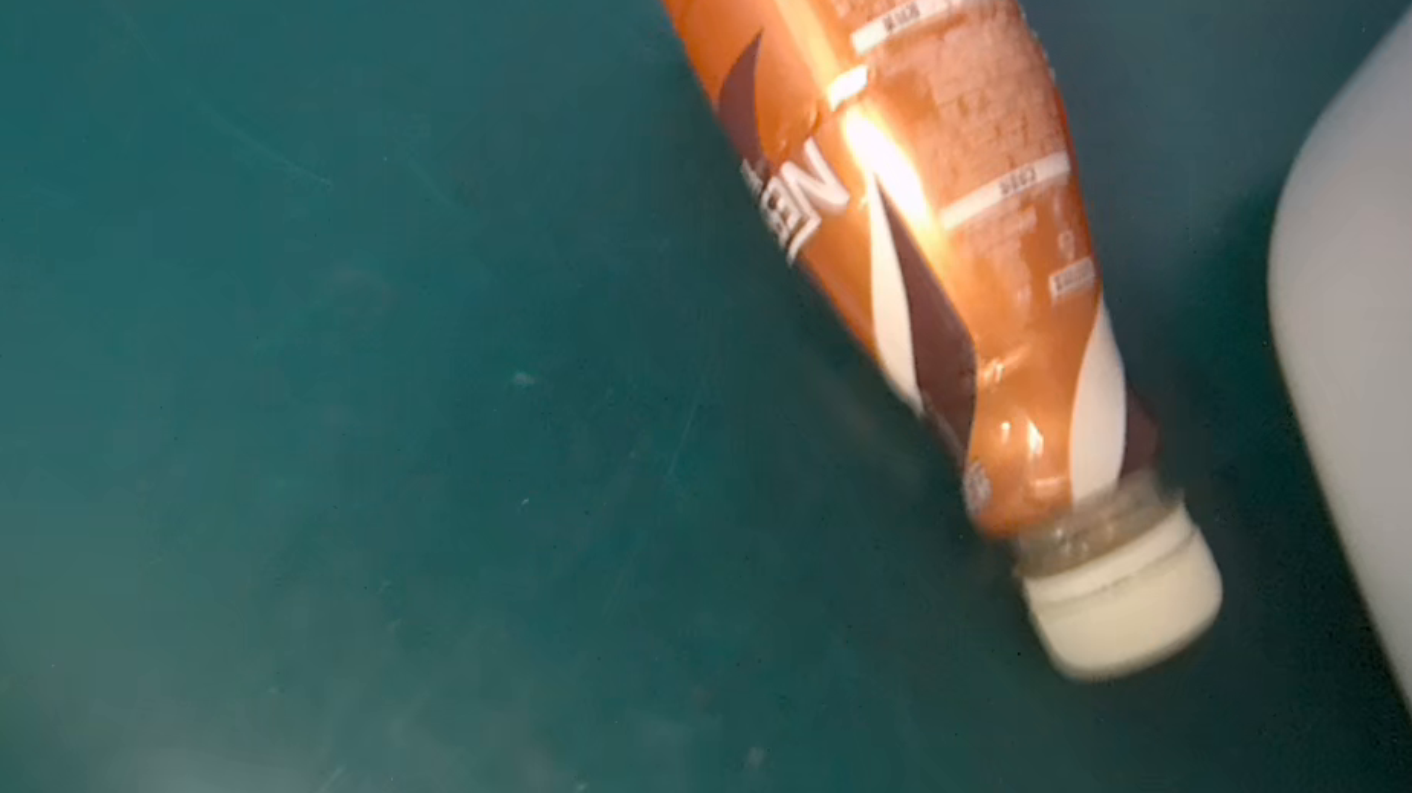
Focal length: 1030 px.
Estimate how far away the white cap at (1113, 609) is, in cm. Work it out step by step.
Real span ≈ 3.1 cm
Endpoints: (1044, 641), (1215, 563)
Span in the image = √((1215 - 1044)² + (641 - 563)²) = 188 px
Depth = focal length · real span / span in the image = 1030 · 3.1 / 188 = 17.0 cm
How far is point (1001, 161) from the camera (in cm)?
17.0
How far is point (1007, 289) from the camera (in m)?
0.171
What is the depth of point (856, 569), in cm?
20.8
